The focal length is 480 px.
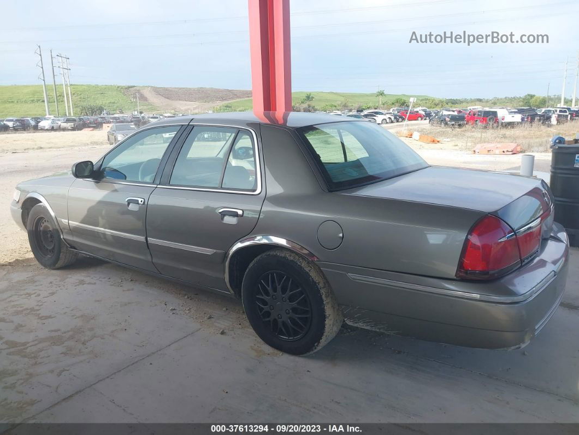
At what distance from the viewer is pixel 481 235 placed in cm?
244

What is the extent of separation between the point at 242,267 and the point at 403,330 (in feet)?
4.08

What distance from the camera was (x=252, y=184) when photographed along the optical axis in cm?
328

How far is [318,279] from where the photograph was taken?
292cm

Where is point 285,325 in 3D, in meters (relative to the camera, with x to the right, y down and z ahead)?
(-0.02, 0.72, 3.18)

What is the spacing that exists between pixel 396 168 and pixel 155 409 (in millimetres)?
2250

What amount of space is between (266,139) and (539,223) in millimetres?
1803

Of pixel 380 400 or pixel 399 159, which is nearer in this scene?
pixel 380 400

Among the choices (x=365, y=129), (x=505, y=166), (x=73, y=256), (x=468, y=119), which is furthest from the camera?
(x=468, y=119)

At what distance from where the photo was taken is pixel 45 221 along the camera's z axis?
4930 mm

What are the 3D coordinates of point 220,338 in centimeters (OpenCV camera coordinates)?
(-50, 88, 351)

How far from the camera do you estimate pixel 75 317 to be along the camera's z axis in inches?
153

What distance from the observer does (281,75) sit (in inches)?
338

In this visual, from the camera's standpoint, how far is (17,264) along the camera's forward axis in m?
5.33

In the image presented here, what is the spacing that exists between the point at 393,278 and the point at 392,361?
816 mm

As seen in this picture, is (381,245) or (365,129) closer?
(381,245)

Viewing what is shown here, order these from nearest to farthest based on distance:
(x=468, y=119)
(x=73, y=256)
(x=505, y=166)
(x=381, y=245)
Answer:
(x=381, y=245) < (x=73, y=256) < (x=505, y=166) < (x=468, y=119)

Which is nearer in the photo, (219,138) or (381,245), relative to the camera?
(381,245)

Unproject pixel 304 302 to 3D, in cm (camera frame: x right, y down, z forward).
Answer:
(10, 54, 304)

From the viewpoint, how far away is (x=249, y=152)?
3383 millimetres

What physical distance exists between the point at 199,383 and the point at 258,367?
40 cm

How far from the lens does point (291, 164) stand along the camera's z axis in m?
3.13

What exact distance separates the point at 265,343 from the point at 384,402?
98 centimetres
